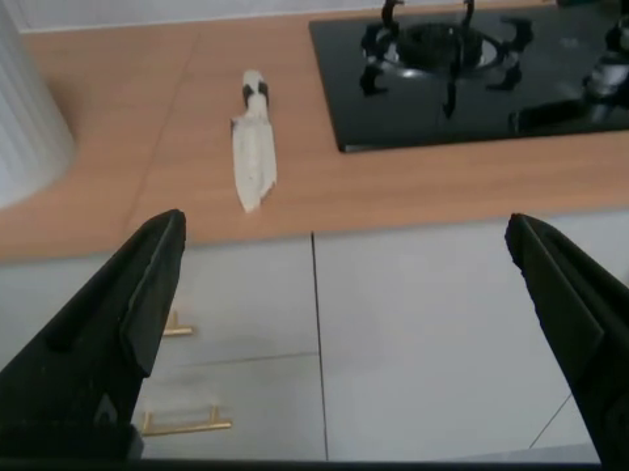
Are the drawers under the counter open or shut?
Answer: The drawers are shut.
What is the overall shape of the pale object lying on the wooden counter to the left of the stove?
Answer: Long and narrow
Where along the depth axis is the spot at (x=250, y=144), counting from the camera? Roughly is fine.
Answer: It's about 429 millimetres away.
What distance separates the spot at (x=419, y=148) from the camera? Roughly is fine.
Answer: 438 millimetres, roughly.
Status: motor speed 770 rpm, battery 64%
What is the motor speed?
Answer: 770 rpm
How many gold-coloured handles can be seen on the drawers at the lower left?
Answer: Two gold-coloured handles can be seen.
